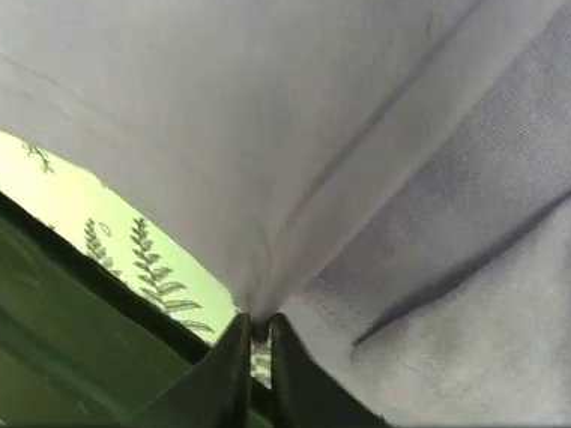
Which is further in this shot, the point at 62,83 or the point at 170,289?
the point at 170,289

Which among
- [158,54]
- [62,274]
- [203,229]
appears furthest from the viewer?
[62,274]

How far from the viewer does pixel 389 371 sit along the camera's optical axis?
17.0 cm

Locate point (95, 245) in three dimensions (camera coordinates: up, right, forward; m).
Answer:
(-0.010, -0.062, 0.190)

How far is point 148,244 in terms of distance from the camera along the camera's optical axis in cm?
18.1

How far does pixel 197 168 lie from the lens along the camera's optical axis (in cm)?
16.1

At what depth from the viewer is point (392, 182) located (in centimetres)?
14.2

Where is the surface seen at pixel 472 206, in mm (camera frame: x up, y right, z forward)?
(2, 43, 137)

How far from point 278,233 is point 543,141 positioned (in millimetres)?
70

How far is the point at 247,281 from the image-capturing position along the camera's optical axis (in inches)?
6.78

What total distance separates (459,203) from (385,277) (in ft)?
0.095

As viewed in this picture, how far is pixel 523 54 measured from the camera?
4.65 inches

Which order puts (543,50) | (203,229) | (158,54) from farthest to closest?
(203,229) > (158,54) > (543,50)

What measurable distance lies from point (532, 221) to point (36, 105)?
0.137 meters

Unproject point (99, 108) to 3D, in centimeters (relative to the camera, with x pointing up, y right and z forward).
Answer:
(2.9, -5.1, 16.3)

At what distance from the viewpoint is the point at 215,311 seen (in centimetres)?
18.4

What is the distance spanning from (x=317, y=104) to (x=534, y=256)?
0.198ft

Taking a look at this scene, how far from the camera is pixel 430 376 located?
0.543ft

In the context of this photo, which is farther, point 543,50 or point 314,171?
point 314,171

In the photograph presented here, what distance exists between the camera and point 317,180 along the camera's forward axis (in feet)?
0.494

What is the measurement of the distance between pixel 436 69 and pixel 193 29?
57mm
